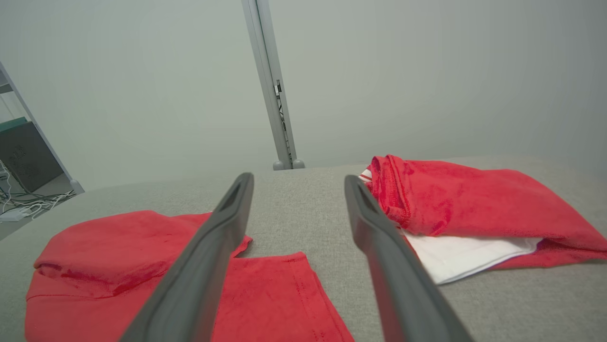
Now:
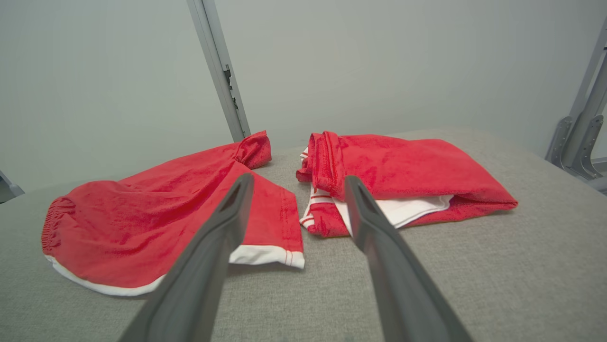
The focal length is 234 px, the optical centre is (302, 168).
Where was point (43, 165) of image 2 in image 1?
[102, 164]
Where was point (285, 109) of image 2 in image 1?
[331, 124]
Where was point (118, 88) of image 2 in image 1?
[176, 98]
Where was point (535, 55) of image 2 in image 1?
out of view
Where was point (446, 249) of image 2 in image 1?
[537, 300]
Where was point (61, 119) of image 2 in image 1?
[123, 124]
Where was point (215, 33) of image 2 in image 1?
[270, 50]
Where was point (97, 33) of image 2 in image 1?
[162, 48]
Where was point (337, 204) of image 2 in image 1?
[408, 237]
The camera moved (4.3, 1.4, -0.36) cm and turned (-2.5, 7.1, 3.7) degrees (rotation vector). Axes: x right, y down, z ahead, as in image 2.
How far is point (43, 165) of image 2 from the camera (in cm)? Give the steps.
Same point in image 1: (102, 164)
Lens distortion: too large to triangulate
Depth by eye: about 85.0 cm
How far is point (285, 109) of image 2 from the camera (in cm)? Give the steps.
Same point in image 1: (331, 124)
Lens distortion: small
With the camera's turn undone = (331, 124) rotated by (2.5, -7.1, -3.7) degrees = (299, 113)
Parallax in x = 299 - 285 = 14 px
Pixels from centre = 299 - 302 = -3 px
Depth = (focal length * move right - pixels from centre * move ahead) / parallax = (234 * 4.3 - (-3) * (-0.36)) / 14 = (1006.2 - 1.08) / 14 = 1005.12 / 14 = 71.8 cm
